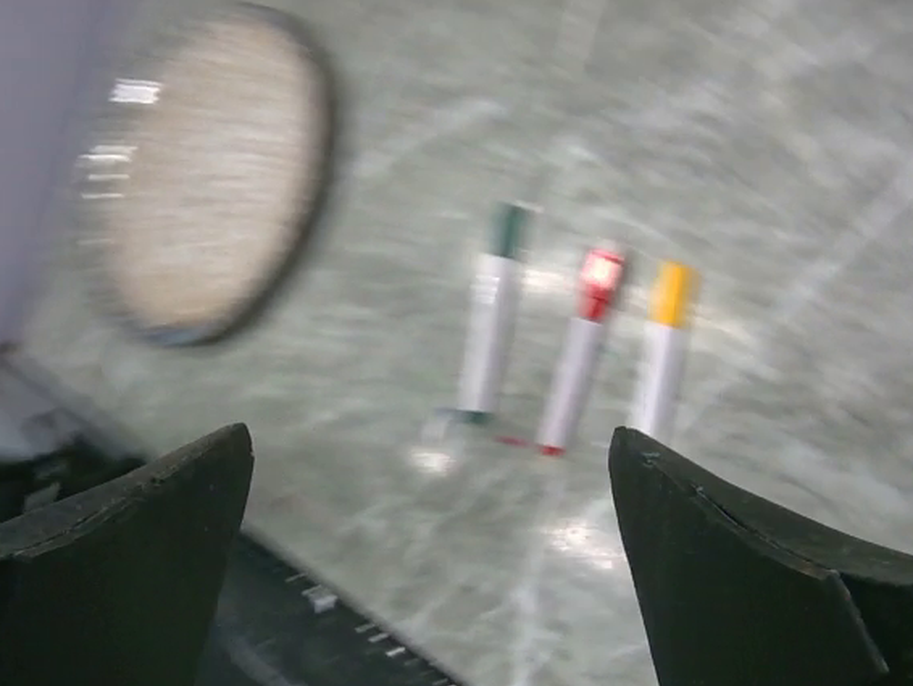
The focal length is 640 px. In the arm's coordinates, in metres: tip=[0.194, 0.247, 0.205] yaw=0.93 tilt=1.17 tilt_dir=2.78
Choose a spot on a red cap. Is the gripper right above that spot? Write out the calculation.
Red cap: pixel (604, 267)
Spot straight below the gripper: (658, 473)
Gap right in the image ≈ -0.015 m
Gap up in the image ≈ 0.102 m
Image right, in the arm's axes = (cos(yaw), sin(yaw)) = (cos(0.93), sin(0.93)) = (0.598, 0.802)
Image up, in the arm's axes = (-sin(yaw), cos(yaw)) = (-0.802, 0.598)
Move = gap right × image right + gap up × image up = -0.015 × (0.598, 0.802) + 0.102 × (-0.802, 0.598) = (-0.091, 0.049) m
New position = tip + move = (0.194, 0.247) + (-0.091, 0.049) = (0.103, 0.296) m
Length of the move = √((-0.091)² + 0.049²) = 0.103 m
Lined up (within 0.02 m)? 0.103 ≥ 0.02, so no
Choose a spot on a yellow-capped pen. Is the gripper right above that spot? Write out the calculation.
Yellow-capped pen: pixel (675, 286)
Spot straight below the gripper: (658, 473)
Gap right in the image ≈ 0.015 m
Gap up in the image ≈ 0.090 m
Image right, in the arm's axes = (cos(yaw), sin(yaw)) = (cos(0.93), sin(0.93)) = (0.598, 0.802)
Image up, in the arm's axes = (-sin(yaw), cos(yaw)) = (-0.802, 0.598)
Move = gap right × image right + gap up × image up = 0.015 × (0.598, 0.802) + 0.090 × (-0.802, 0.598) = (-0.063, 0.066) m
New position = tip + move = (0.194, 0.247) + (-0.063, 0.066) = (0.131, 0.313) m
Length of the move = √((-0.063)² + 0.066²) = 0.091 m
Lined up (within 0.02 m)? 0.091 ≥ 0.02, so no
